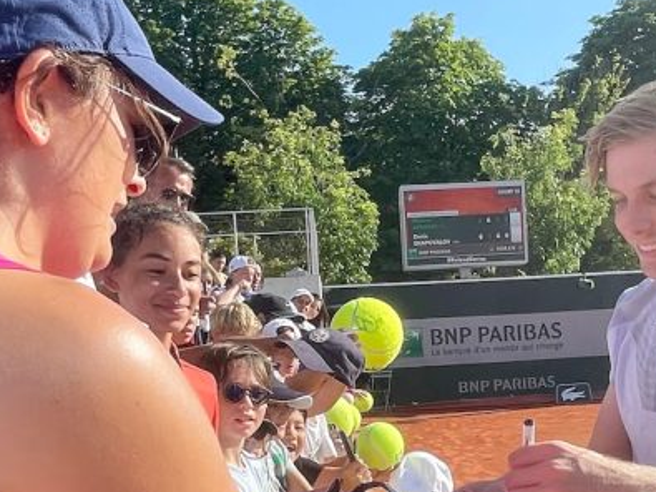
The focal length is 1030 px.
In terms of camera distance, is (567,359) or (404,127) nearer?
(567,359)

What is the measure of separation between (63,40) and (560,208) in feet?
101

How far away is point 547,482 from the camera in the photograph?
1.71 m

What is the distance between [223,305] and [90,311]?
560 centimetres

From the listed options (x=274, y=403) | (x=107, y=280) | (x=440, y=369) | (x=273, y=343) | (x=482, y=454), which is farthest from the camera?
(x=440, y=369)

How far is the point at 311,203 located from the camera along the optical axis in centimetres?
2893

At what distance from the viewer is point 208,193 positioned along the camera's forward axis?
1427 inches

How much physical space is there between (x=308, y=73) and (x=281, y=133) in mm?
9978

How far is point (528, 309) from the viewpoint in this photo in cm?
1876

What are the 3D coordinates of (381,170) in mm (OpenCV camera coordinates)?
(2002, -2837, 38564)

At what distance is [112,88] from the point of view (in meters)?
1.19

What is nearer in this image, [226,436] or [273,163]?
[226,436]

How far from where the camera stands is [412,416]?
18.2 m

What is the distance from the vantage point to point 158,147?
1344 millimetres

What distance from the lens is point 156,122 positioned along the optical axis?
4.22 feet

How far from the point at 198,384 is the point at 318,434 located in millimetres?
4016

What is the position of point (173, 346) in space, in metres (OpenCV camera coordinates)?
(-0.48, 0.32, 3.27)

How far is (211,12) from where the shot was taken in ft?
129

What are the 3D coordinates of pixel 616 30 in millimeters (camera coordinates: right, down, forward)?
(12773, -9527, 44653)

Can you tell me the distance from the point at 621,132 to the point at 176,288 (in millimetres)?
1540

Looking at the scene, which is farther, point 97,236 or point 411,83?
point 411,83

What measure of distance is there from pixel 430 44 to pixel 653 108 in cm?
3872

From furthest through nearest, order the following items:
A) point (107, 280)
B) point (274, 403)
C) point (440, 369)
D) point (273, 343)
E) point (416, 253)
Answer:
point (416, 253), point (440, 369), point (273, 343), point (274, 403), point (107, 280)
